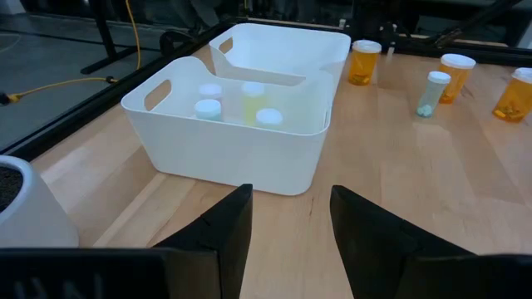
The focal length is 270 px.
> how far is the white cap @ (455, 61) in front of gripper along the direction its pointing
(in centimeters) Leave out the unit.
32.6
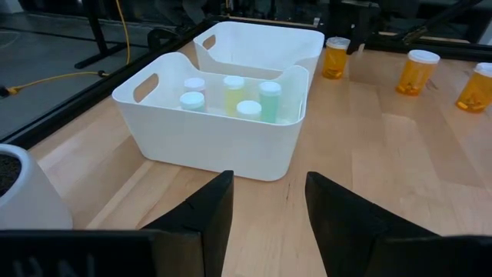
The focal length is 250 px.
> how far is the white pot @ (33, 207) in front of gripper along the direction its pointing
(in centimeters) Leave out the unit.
4.9
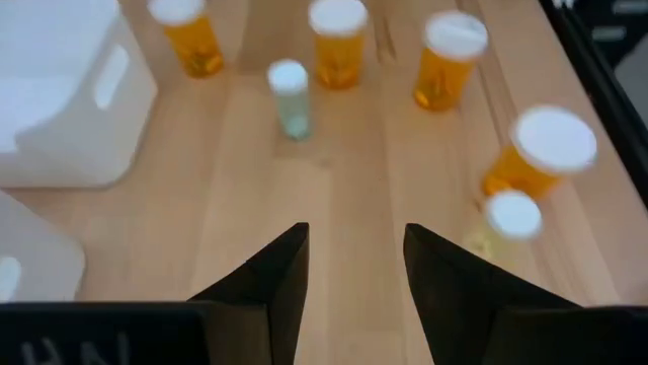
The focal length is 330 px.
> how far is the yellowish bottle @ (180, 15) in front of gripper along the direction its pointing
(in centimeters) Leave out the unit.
20.0
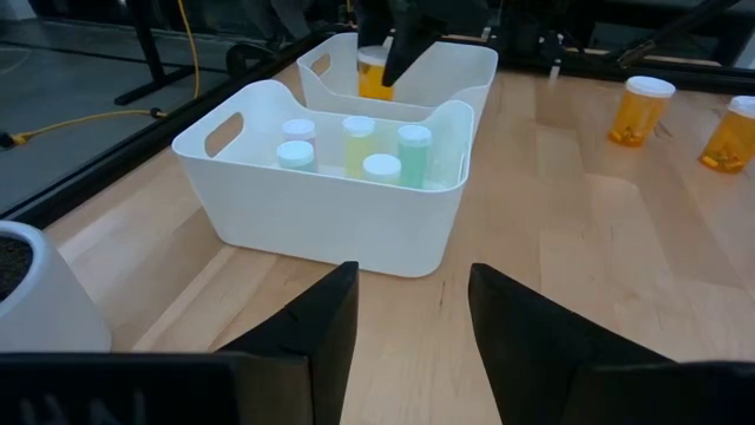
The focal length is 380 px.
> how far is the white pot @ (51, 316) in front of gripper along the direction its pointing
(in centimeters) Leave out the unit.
4.9
